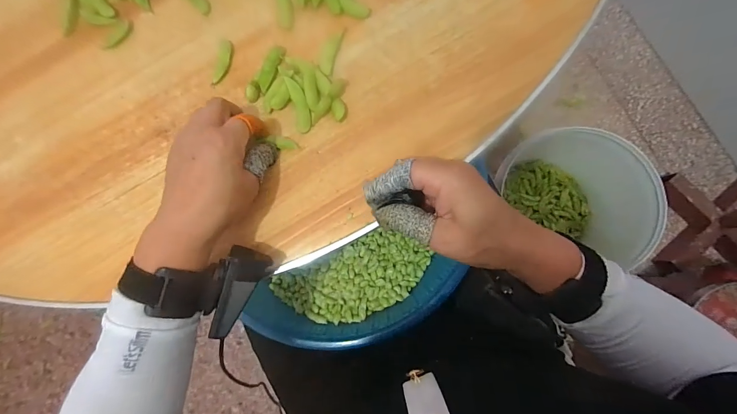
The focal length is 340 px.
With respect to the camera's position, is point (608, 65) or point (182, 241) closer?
point (182, 241)

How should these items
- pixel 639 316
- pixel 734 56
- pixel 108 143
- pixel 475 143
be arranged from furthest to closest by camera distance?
pixel 734 56 > pixel 108 143 > pixel 475 143 > pixel 639 316

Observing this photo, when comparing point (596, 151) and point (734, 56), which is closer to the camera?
point (596, 151)

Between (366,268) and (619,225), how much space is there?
2.167 feet

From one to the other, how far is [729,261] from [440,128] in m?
1.146

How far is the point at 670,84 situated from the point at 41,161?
4.868 ft

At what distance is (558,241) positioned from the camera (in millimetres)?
245

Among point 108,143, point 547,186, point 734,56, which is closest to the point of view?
point 108,143

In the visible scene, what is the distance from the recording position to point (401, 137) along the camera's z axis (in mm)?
321

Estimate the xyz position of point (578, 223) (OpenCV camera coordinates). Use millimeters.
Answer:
(547, 42, 894)

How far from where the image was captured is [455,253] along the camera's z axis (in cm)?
23.2

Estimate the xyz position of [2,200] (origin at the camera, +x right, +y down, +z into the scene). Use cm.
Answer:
(-37.8, -0.6, 35.5)

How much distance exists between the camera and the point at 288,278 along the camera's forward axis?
534 millimetres

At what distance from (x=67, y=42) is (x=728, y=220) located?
4.680ft

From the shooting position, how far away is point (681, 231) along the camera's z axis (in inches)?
38.72

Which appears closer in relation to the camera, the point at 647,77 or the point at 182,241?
the point at 182,241

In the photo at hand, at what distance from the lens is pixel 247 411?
105.2cm

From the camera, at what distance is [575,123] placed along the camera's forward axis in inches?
42.58

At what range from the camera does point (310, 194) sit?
324 millimetres

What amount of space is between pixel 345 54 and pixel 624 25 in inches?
47.28

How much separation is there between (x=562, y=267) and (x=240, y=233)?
0.270 m

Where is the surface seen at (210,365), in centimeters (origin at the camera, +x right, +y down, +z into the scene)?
(-49.8, 49.8, 108.2)

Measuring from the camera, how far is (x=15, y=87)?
14.63 inches
